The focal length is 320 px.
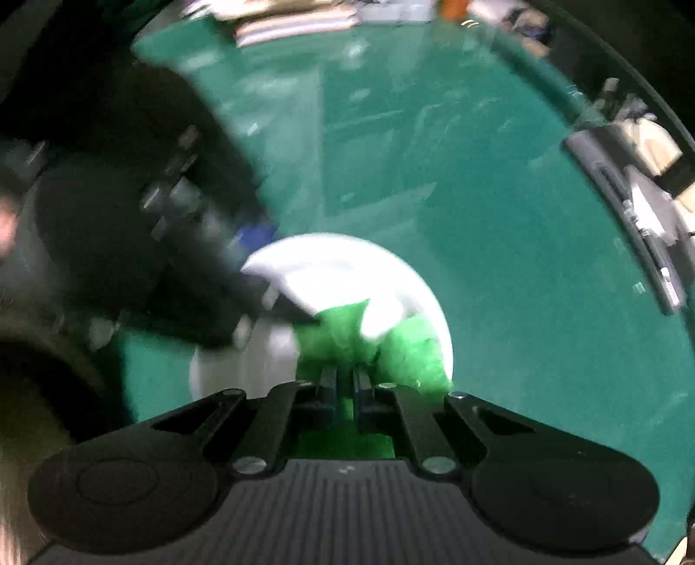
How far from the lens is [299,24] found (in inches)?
12.59

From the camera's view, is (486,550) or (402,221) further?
(402,221)

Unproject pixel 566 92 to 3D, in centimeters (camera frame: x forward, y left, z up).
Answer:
(34.4, -34.8, 31.9)

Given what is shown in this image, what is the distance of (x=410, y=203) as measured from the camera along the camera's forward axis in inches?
10.02

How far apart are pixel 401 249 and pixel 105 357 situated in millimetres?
247

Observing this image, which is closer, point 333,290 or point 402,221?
point 333,290

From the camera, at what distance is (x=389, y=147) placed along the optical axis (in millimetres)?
273

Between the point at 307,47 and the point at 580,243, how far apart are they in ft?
1.295

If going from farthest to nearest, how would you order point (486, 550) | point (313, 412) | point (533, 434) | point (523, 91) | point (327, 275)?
point (523, 91), point (327, 275), point (313, 412), point (533, 434), point (486, 550)

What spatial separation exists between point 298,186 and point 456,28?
0.432m

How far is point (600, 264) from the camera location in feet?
0.818

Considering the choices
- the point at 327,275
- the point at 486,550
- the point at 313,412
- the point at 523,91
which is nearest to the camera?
the point at 486,550

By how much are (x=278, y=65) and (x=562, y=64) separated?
5.550 ft

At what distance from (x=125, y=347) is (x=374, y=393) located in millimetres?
204

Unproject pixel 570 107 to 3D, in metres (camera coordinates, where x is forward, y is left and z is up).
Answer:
(0.331, -0.335, 0.279)

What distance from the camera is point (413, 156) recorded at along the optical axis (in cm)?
27.1

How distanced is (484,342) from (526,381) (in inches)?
1.89

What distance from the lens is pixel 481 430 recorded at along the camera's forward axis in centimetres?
6.7

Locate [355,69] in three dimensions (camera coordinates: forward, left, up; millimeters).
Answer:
(313, -13, 265)

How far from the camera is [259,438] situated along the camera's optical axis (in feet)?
0.213

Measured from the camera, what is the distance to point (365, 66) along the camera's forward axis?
1.037 feet

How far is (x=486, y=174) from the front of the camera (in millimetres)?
270

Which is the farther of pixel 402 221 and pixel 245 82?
pixel 245 82
